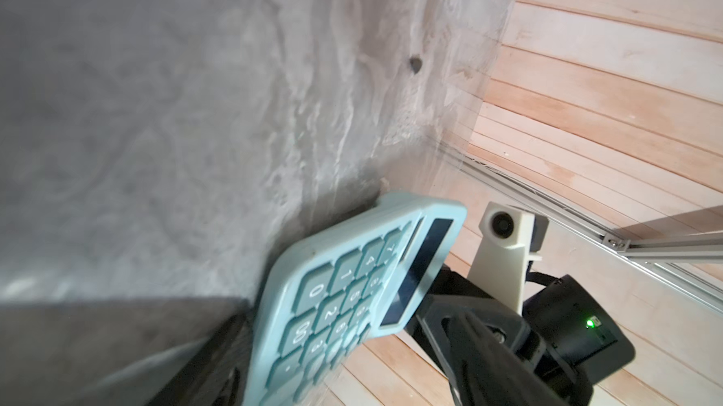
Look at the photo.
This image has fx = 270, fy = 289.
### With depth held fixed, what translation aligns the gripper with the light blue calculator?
1 mm to the left and 0 mm up

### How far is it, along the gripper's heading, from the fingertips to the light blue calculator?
15 mm

